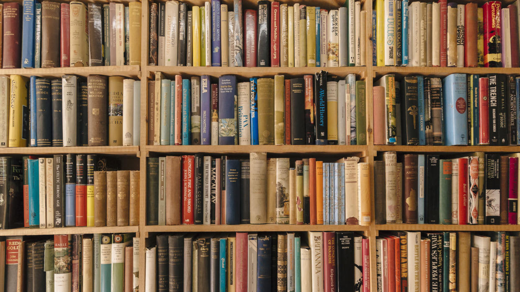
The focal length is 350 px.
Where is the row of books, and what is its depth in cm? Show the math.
Position in the image: (257, 191)
Endpoints: (148, 189), (369, 192)
Apparent size = √((369 − 148)² + (192 − 189)²) = 221 px
True size ≈ 72.0 cm
Depth = focal length × true size / apparent size = 350 × 72.0 / 221 = 114.0 cm
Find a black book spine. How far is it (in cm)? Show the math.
Position in the image: (320, 107)
Endpoints: (320, 71), (320, 145)
Apparent size = 145 − 71 = 74 px
True size ≈ 24.1 cm
Depth = focal length × true size / apparent size = 350 × 24.1 / 74 = 114.0 cm
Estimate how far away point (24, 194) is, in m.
1.152
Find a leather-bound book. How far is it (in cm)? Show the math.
Position in the image: (97, 110)
Endpoints: (96, 75), (97, 145)
Apparent size = √((97 − 96)² + (145 − 75)²) = 70 px
True size ≈ 22.8 cm
Depth = focal length × true size / apparent size = 350 × 22.8 / 70 = 114.0 cm
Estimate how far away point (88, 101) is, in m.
1.152
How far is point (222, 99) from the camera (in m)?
1.165
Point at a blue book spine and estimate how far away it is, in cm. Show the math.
Position in the image: (455, 109)
Endpoints: (454, 73), (456, 145)
Apparent size = √((456 − 454)² + (145 − 73)²) = 72 px
True size ≈ 22.8 cm
Depth = focal length × true size / apparent size = 350 × 22.8 / 72 = 110.8 cm
